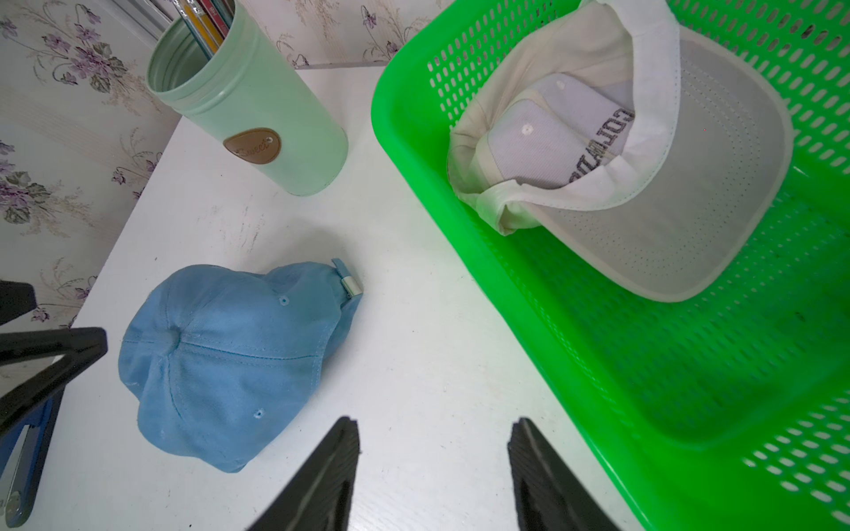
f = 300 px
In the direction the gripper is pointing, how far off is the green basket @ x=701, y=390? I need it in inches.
3.2 inches in the pointing direction.

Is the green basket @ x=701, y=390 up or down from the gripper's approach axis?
It's down in the gripper's frame.

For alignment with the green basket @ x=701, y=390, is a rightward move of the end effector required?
yes

